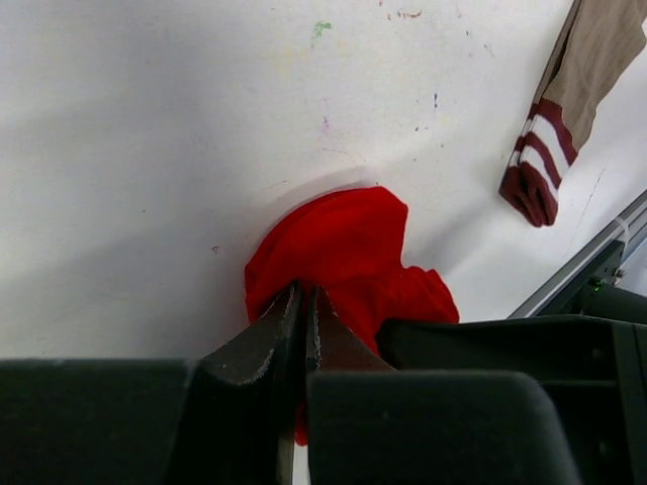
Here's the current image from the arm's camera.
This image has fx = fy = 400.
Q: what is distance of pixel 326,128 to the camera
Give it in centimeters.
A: From the viewpoint of this photo, pixel 326,128 is 14.1 cm away.
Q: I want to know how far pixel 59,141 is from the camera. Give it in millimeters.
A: The z-distance from the camera to pixel 59,141 is 93 mm.
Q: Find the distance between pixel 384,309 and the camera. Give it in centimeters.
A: Pixel 384,309 has a depth from the camera of 15.6 cm.
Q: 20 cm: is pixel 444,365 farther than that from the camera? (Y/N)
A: N
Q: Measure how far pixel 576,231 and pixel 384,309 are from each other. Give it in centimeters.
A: The distance of pixel 576,231 from pixel 384,309 is about 28.4 cm.
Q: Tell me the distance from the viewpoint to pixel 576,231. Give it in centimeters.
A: Seen from the camera, pixel 576,231 lies at a depth of 35.1 cm.
